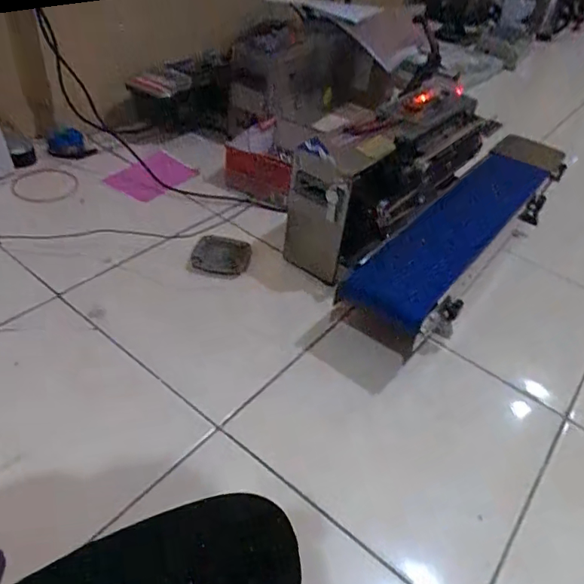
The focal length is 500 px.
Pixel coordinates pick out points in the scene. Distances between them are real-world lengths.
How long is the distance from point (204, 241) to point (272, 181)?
32.3cm

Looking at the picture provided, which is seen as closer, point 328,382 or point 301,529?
point 301,529

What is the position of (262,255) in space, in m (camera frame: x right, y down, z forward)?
(-0.068, -0.084, 1.166)

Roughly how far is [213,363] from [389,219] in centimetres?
48.8

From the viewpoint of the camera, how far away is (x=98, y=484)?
651 mm

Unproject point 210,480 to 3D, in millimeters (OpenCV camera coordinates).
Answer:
(-112, 260, 686)

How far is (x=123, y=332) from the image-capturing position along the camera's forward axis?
1.04 meters

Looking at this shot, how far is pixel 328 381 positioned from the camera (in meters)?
0.83

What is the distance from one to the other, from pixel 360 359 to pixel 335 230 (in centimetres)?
26.1

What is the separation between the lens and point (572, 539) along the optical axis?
0.71m

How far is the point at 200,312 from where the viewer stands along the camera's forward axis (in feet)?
3.46

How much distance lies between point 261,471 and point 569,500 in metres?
0.46

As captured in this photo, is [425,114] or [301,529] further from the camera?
[425,114]

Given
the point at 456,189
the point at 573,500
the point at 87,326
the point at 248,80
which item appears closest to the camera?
the point at 573,500

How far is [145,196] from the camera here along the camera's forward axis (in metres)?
1.23

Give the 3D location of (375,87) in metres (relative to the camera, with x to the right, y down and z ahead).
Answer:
(0.380, -0.927, 2.283)

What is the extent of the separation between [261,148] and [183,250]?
0.77 m

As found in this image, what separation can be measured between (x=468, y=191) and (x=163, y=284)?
0.65 meters

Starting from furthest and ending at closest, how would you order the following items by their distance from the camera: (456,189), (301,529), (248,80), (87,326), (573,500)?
(248,80), (456,189), (87,326), (573,500), (301,529)

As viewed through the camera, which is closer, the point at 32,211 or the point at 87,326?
the point at 87,326

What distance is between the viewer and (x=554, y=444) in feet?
2.59

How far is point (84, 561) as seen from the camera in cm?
45.7

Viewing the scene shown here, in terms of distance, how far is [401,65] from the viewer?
178.5cm
